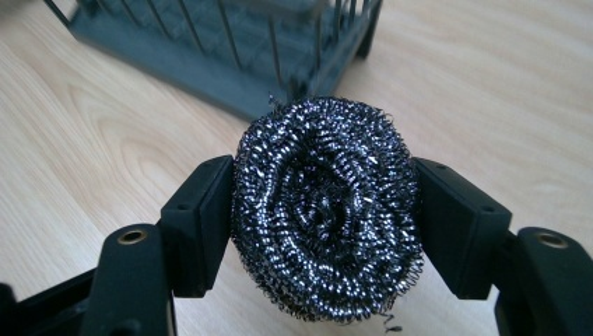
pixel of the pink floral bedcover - Not visible.
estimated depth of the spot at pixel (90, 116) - 224 mm.
